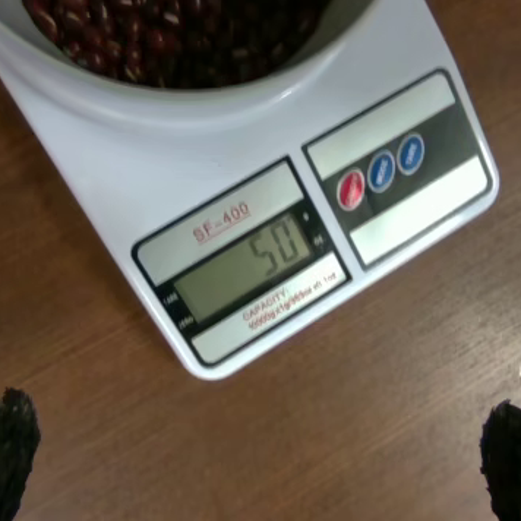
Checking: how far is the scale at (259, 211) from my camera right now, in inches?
7.0 inches
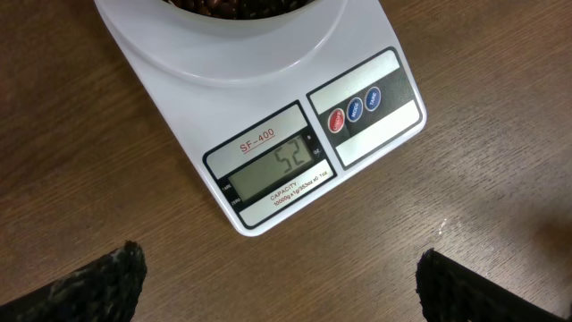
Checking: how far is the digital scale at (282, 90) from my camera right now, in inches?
6.9 inches
